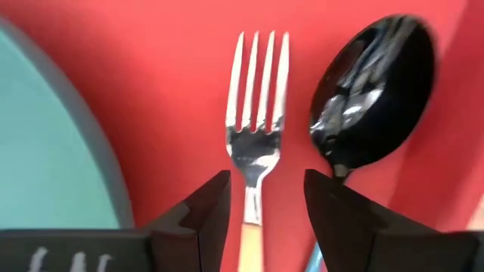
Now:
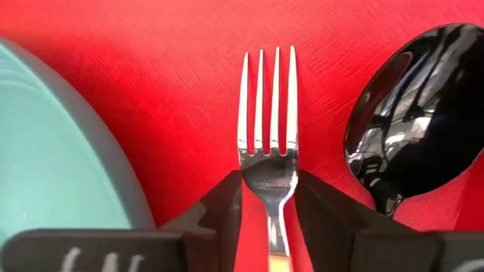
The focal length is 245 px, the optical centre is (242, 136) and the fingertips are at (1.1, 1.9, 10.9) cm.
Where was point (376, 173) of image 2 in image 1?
[334, 143]
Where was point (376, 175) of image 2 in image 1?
[335, 145]
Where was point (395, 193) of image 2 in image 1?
[349, 162]
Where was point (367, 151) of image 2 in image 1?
[329, 122]
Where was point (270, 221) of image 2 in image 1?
[248, 193]
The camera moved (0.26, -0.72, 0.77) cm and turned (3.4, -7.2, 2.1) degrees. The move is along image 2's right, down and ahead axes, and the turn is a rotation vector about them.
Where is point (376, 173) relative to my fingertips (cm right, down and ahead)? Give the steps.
Match in image 1: (334, 143)
Lens distortion: small
Without the rotation = (334, 143) rotated by (-3.4, 7.2, -2.1) degrees = (372, 154)
Shift in y = 154 - 173 = -19 px
Pixels from centre = 154 - 136 = 18 px
Depth = (focal length × move down - pixels from centre × move ahead) / shift = (245 × (-0.72) - 18 × 0.77) / (-19) = (-176.4 - 13.86) / (-19) = -190.26 / (-19) = 10.0 cm
Right of the camera = (x - centre x) × depth / focal length = (376 - 242) × 10.0 / 245 = 5.5 cm
Down from the camera = (y - centre y) × depth / focal length = (173 - 136) × 10.0 / 245 = 1.5 cm
Offset = (right, down, depth) - fingertips = (5.5, 1.5, 10.0) - (1.1, 1.9, 10.9) = (4.4, -0.4, -0.9) cm
If I closed now, would that point be between the fingertips? maybe
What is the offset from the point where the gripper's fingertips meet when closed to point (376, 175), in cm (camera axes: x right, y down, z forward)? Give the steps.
Match in image 1: (335, 145)
Lens distortion: small
Without the rotation = (335, 145) rotated by (-3.4, 7.2, -2.1) degrees = (373, 156)
Shift in y = 156 - 175 = -19 px
Pixels from centre = 156 - 136 = 20 px
Depth = (focal length × move down - pixels from centre × move ahead) / shift = (245 × (-0.72) - 20 × 0.77) / (-19) = (-176.4 - 15.4) / (-19) = -191.8 / (-19) = 10.1 cm
Right of the camera = (x - centre x) × depth / focal length = (376 - 242) × 10.1 / 245 = 5.5 cm
Down from the camera = (y - centre y) × depth / focal length = (175 - 136) × 10.1 / 245 = 1.6 cm
Offset = (right, down, depth) - fingertips = (5.5, 1.6, 10.1) - (1.1, 1.9, 10.9) = (4.4, -0.3, -0.8) cm
If I closed now, would that point be between the fingertips? maybe
